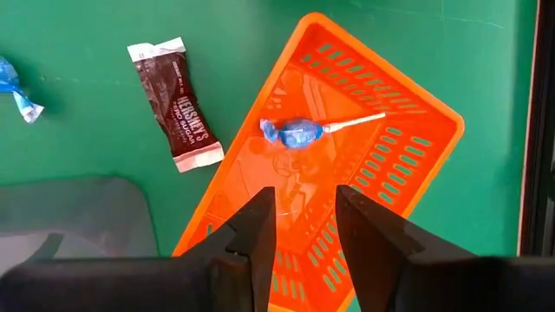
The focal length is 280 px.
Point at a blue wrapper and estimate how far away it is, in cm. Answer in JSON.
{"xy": [301, 131], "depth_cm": 18.3}
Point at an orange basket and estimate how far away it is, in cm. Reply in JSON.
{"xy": [332, 83], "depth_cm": 19.2}
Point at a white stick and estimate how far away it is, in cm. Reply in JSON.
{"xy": [332, 126], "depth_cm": 20.1}
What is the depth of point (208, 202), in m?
0.142
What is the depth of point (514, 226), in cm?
27.2
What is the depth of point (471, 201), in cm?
25.3
